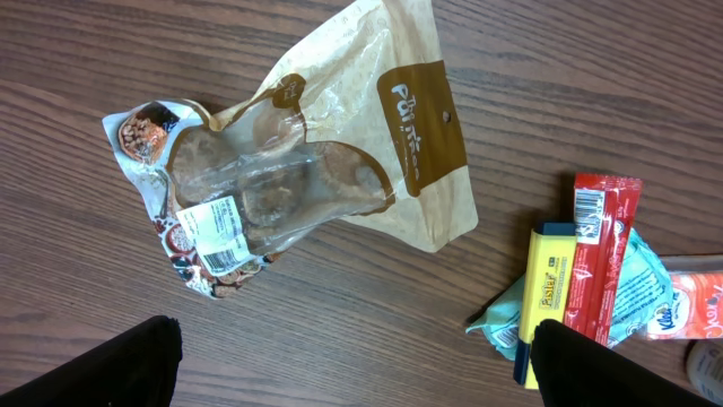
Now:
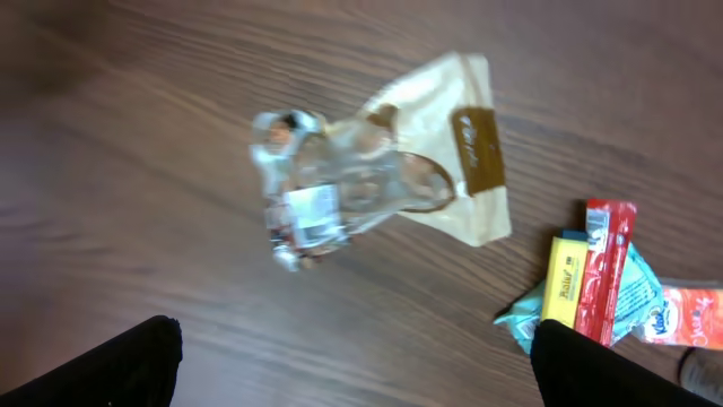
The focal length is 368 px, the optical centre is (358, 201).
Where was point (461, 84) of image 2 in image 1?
[388, 35]
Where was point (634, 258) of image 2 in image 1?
[636, 246]
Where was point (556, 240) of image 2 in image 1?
[535, 236]
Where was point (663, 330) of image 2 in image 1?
[671, 325]
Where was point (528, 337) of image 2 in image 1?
[506, 346]
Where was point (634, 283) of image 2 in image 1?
[636, 277]
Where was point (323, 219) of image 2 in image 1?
[228, 243]
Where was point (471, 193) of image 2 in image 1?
[416, 190]
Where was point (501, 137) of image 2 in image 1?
[456, 99]
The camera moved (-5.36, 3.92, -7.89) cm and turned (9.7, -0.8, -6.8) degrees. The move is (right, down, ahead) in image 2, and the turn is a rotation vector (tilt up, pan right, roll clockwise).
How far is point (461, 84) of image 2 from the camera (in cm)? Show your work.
Same point in image 1: (388, 35)
Lens distortion: small
Without the rotation = (388, 35) rotated by (-9.7, 0.8, 6.8) degrees = (406, 110)
Parallax in x = 406 - 461 = -55 px
Pixels from centre = 406 - 358 = 48 px
Depth = (focal length × move right - pixels from centre × move ahead) / parallax = (368 × (-5.36) - 48 × (-7.89)) / (-55) = (-1972.48 - (-378.72)) / (-55) = -1593.76 / (-55) = 29.0 cm
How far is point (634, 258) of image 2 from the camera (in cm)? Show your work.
Same point in image 1: (636, 246)
Lens distortion: small
Without the rotation = (636, 246) rotated by (-9.7, 0.8, 6.8) degrees = (645, 347)
Parallax in y = 347 - 258 = 89 px
Pixels from centre = 347 - 201 = 146 px
Depth = (focal length × move down - pixels from centre × move ahead) / parallax = (368 × 3.92 - 146 × (-7.89)) / 89 = (1442.56 - (-1151.94)) / 89 = 2594.5 / 89 = 29.2 cm
